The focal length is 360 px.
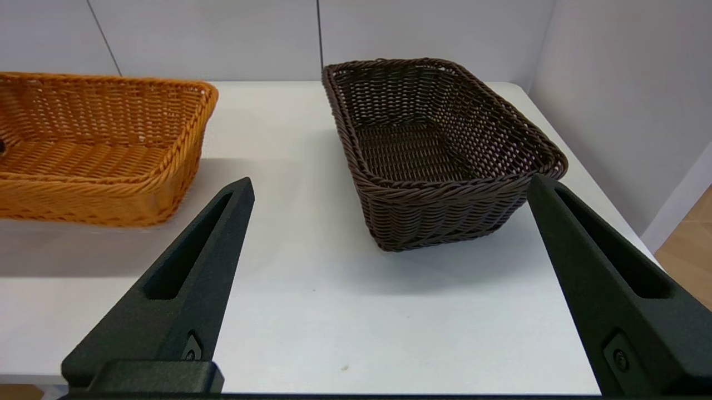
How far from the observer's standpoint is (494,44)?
62.1 centimetres

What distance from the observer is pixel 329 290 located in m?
0.310

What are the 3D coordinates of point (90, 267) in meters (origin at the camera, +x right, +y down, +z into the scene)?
(-0.251, 0.062, 0.336)

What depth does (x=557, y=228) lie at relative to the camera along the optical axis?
0.337ft

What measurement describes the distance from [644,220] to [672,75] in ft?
0.511

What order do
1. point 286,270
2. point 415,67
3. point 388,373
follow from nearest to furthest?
point 388,373, point 286,270, point 415,67

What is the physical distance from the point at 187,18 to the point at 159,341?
27.16 inches

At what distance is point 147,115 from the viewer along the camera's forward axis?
0.446 m

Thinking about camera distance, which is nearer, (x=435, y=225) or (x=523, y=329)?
(x=523, y=329)

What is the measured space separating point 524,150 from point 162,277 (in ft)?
1.144

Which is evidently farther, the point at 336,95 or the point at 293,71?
the point at 293,71

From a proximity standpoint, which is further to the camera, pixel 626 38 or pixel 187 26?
pixel 187 26

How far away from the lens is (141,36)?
0.635 metres

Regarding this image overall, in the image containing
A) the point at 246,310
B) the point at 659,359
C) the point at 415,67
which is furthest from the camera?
the point at 415,67

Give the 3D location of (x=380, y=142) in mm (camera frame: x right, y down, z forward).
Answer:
(32, -82, 493)

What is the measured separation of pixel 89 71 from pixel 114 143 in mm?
340

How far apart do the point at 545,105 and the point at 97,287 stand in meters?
0.675

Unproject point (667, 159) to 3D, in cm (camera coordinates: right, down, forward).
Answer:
(32.8, -4.5, 37.7)

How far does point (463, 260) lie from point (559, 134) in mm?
366

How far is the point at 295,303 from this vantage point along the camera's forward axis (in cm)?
30.0

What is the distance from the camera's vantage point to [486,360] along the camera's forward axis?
0.848ft

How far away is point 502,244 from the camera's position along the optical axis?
348mm

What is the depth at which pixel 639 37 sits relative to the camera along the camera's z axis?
1.345ft
